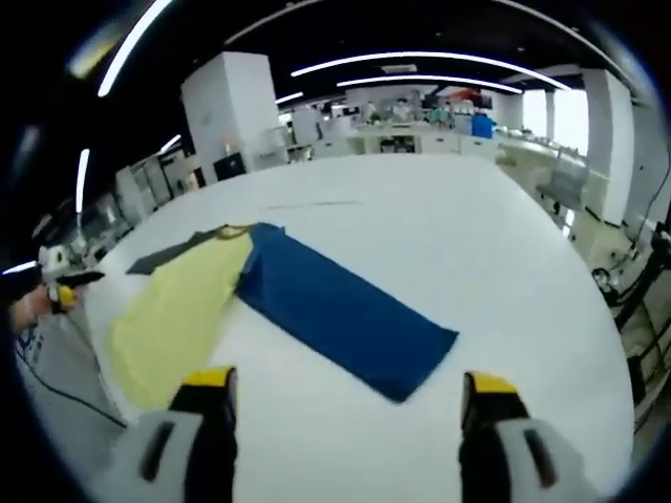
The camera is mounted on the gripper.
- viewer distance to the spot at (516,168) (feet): 6
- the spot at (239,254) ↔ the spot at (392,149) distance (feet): 16
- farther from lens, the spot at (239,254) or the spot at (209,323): spot at (239,254)
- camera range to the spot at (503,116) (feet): 13
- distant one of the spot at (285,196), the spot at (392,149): spot at (392,149)
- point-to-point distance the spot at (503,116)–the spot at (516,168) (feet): 15
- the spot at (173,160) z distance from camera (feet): 13
